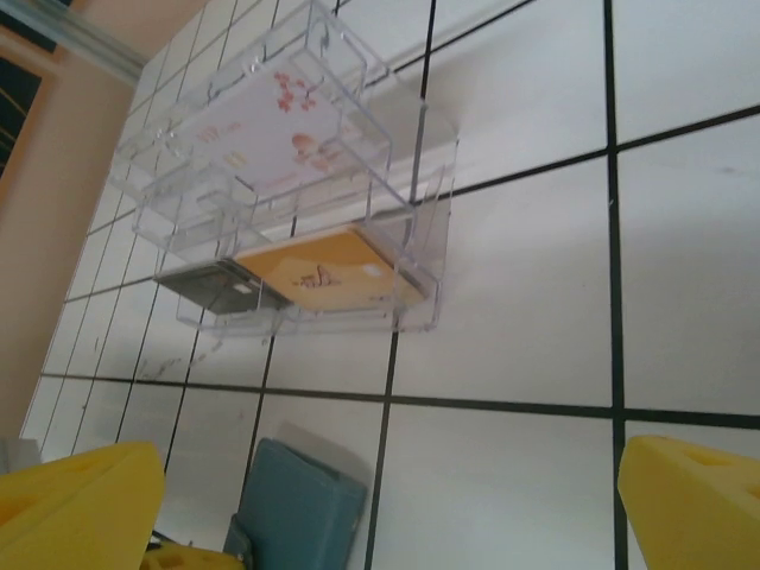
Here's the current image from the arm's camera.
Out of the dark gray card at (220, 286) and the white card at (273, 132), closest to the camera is the white card.
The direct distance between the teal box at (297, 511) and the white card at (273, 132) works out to 16.7 centimeters.
